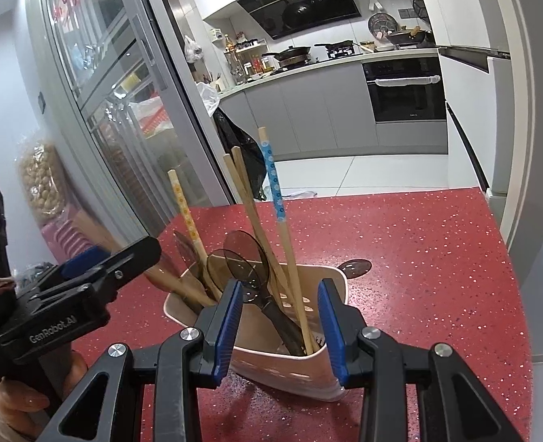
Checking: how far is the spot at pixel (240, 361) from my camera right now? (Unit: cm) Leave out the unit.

18.9

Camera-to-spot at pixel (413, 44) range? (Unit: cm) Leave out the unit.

117.2

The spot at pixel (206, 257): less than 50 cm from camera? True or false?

true

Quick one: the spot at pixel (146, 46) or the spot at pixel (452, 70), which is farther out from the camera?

spot at pixel (452, 70)

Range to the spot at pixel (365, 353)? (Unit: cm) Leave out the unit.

7.2

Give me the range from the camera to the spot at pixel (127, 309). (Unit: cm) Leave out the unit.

42.6

